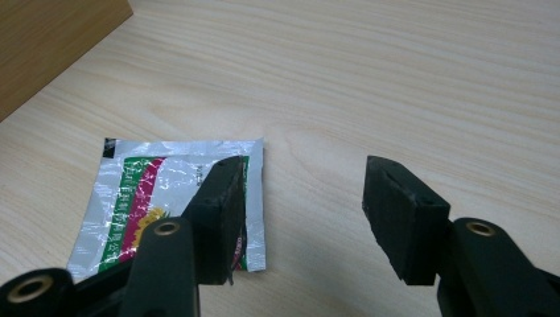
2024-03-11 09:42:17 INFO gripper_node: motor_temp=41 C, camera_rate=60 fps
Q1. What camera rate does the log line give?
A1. 60 fps

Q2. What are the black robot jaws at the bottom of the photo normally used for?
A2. Gripping and picking things up

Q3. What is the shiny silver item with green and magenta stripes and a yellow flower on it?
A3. A foil packet

Q4. Compute the depth of the spot at column 338, row 210 in camera coordinates. Answer in metres.
A4. 0.14 m

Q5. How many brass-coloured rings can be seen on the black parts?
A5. Three brass-coloured rings can be seen.

Q6. What is the direct line distance between the spot at column 54, row 262 and the tea bag packet at column 175, row 204? Answer in metres.
A6. 0.06 m

Q7. I'd like to know the distance between the spot at column 321, row 143 and the spot at column 338, row 210. Answer in metres.
A7. 0.04 m

